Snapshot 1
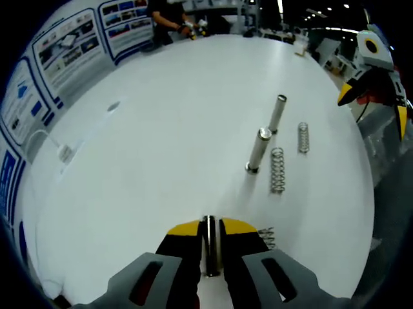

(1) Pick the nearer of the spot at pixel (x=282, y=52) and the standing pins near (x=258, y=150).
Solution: standing pins near (x=258, y=150)
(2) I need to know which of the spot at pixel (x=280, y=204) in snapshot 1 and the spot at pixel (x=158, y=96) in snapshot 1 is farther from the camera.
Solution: spot at pixel (x=158, y=96) in snapshot 1
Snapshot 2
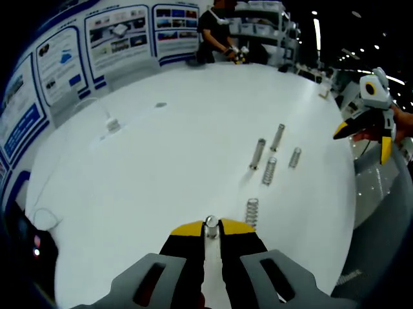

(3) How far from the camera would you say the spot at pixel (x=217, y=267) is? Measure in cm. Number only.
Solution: 12.1
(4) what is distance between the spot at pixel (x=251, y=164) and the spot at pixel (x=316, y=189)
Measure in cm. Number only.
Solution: 13.5
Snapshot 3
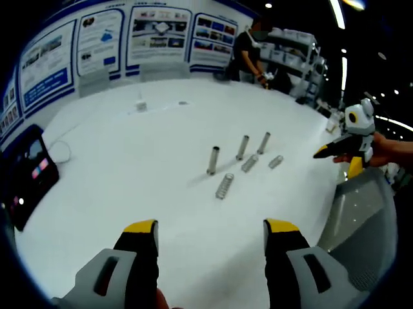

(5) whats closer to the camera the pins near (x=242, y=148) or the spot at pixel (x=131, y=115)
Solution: pins near (x=242, y=148)
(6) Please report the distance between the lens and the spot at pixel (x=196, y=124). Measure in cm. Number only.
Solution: 38.6
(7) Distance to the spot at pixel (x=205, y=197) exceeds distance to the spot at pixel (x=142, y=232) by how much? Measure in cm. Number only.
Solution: 13.4
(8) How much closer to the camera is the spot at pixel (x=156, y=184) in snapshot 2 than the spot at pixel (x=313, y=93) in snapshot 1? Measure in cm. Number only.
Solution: 4.0
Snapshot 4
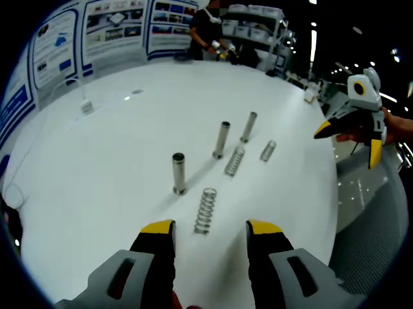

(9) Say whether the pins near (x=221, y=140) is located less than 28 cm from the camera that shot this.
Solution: yes
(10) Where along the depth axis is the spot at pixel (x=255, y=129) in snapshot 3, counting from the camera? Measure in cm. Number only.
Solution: 42.7
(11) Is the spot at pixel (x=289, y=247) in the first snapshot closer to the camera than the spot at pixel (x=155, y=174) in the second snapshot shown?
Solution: yes
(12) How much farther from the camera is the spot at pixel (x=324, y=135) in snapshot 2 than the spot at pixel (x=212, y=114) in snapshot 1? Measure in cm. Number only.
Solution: 9.0
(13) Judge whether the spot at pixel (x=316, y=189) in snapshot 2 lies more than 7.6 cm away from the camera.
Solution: yes
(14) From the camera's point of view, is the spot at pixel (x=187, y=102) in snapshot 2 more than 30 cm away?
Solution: yes
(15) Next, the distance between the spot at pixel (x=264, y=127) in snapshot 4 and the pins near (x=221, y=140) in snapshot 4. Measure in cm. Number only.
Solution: 17.0
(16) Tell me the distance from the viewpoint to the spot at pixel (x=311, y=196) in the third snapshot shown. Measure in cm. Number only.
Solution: 23.4
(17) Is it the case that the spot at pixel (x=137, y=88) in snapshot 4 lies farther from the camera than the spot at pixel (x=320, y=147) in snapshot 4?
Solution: yes
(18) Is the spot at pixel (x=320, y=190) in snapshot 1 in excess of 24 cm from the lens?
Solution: no
